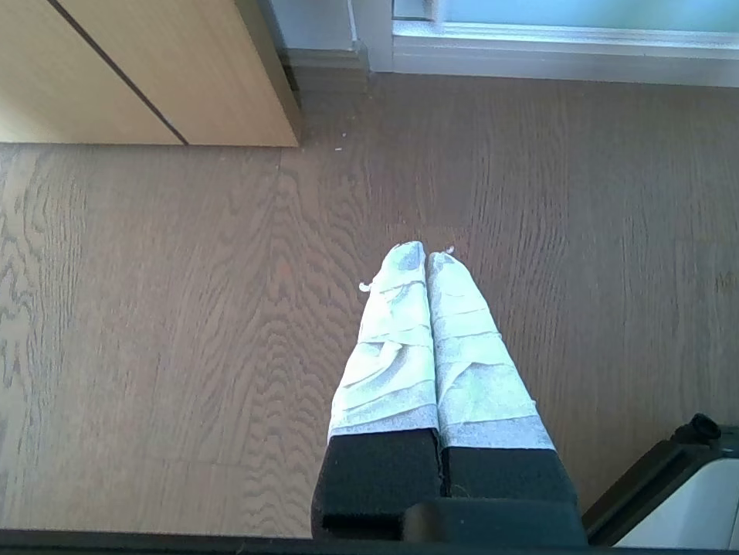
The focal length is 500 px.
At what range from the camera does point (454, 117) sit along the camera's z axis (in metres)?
0.697

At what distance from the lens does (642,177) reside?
66.7 centimetres

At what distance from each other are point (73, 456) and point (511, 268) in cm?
60.4

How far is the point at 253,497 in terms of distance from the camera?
0.606 meters

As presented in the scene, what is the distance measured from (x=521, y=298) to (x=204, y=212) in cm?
43.7

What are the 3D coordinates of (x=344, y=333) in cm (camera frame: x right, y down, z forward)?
(-3.3, 7.2, 64.1)

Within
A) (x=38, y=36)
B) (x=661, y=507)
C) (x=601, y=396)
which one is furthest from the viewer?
(x=601, y=396)

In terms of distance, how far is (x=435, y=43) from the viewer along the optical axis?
659mm

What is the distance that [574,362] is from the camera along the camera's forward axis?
62.3 cm

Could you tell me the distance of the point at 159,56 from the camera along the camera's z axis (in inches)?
19.47

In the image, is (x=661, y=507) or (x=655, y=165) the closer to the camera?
(x=661, y=507)

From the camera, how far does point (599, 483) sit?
0.592 meters

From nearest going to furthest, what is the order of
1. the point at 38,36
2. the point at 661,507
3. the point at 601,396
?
the point at 661,507, the point at 38,36, the point at 601,396

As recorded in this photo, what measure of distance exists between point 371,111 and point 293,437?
448 mm

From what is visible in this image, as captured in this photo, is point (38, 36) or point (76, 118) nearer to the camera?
point (38, 36)

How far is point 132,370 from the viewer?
0.642 m

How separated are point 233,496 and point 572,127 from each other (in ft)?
2.144

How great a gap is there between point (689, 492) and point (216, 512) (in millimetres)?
503

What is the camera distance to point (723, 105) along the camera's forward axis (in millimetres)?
680

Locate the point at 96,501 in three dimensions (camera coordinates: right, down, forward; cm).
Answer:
(-33.6, 27.6, 61.1)

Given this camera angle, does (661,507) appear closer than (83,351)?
Yes

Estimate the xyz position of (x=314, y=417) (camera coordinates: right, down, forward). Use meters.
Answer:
(-0.068, 0.175, 0.622)

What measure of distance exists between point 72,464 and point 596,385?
66.1 cm
